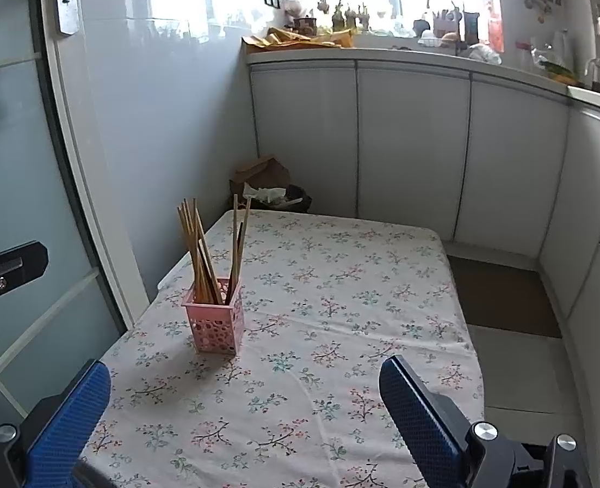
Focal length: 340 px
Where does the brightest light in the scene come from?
The window at the back

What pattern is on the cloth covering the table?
It has a pattern of small floral sprigs on a white background.

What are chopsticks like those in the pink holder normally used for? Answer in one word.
Eating

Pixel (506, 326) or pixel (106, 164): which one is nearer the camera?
Pixel (106, 164).

